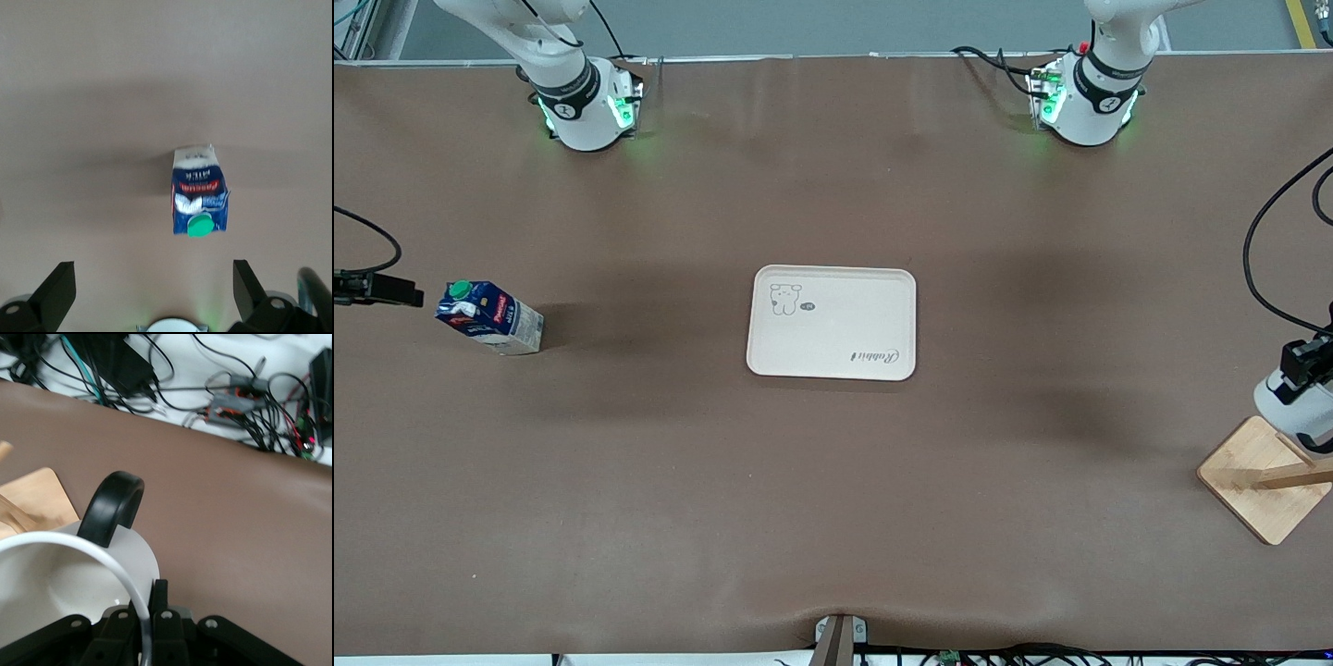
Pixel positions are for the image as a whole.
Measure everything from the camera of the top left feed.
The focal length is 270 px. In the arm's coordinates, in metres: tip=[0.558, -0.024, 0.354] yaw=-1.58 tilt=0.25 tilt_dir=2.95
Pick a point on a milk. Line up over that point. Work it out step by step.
Milk: at (199, 201)
Spot straight below the gripper: (172, 131)
Offset right in the picture ≈ 0.038 m
Offset up in the picture ≈ -0.039 m
Picture right, in the arm's axes = (cos(yaw), sin(yaw)) = (cos(-1.58), sin(-1.58)) = (-0.009, -1.000)
Picture up, in the arm's axes = (-sin(yaw), cos(yaw)) = (1.000, -0.009)
Move = offset right × picture right + offset up × picture up = 0.038 × (-0.009, -1.000) + (-0.039) × (1.000, -0.009) = (-0.039, -0.038) m
New position = tip + move = (0.558, -0.024) + (-0.039, -0.038) = (0.519, -0.062) m
Distance to move = √((-0.039)² + (-0.038)²) = 0.054 m
Lined up to begin with (within 0.02 m)? 0.054 ≥ 0.02, so no
